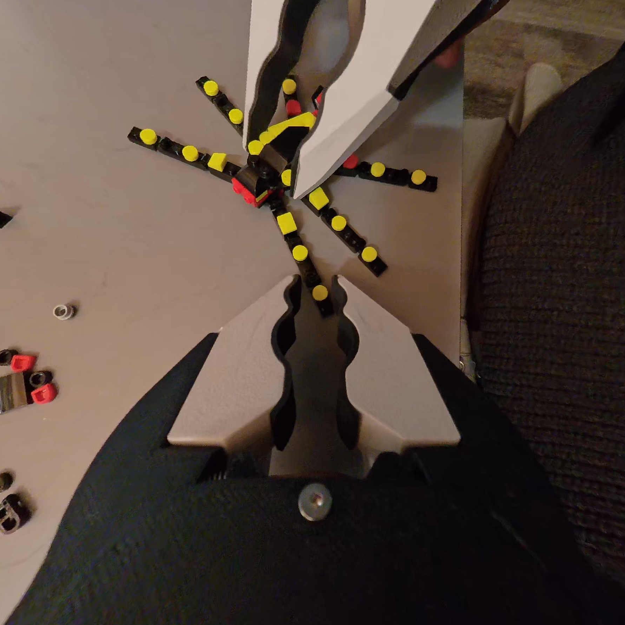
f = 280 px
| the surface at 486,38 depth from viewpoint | 1.12 m |
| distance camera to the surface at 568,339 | 0.12 m |
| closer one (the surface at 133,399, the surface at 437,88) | the surface at 133,399 |
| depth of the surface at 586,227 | 0.13 m |
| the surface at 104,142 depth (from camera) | 0.17 m |
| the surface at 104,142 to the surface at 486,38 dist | 1.62 m |
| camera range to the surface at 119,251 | 0.15 m |
